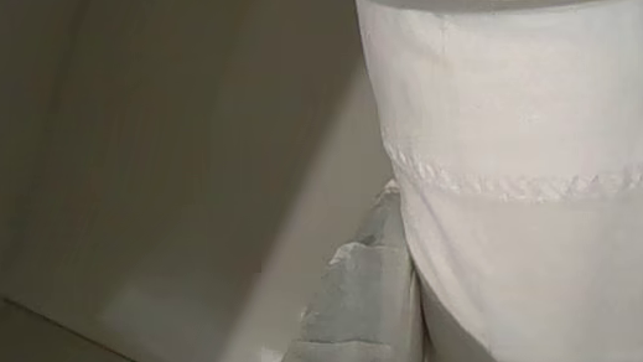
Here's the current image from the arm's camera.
**Question:** What's the distance from my viewpoint to the spot at column 19, row 198? Answer in inches. Leave out the unit.
**Answer:** 8.2

**Question:** What's the distance from my viewpoint to the spot at column 57, row 361? Answer in inches. Leave out the unit.
**Answer:** 9.0

**Question:** What's the distance from my viewpoint to the spot at column 30, row 236? Answer in inches. Leave out the unit.
**Answer:** 8.8

